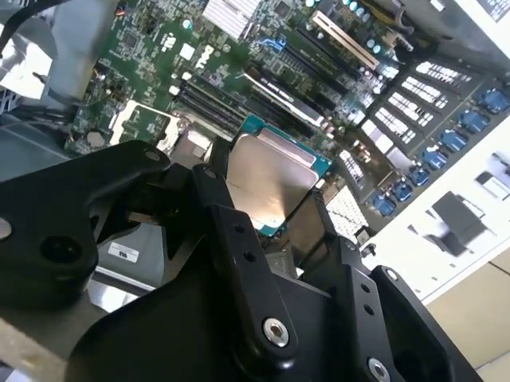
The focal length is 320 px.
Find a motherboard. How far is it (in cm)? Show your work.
Pixel: (304, 65)
Endpoints: (93, 74), (388, 80)
Size in pixels = sqrt((388 - 93)^2 + (80 - 74)^2) = 295 px
True size: about 32.7 cm
Depth = focal length * true size / size in pixels = 320 * 32.7 / 295 = 35.5 cm
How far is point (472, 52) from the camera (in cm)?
24.6
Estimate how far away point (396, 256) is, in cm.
54.4
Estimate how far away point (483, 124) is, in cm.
24.6
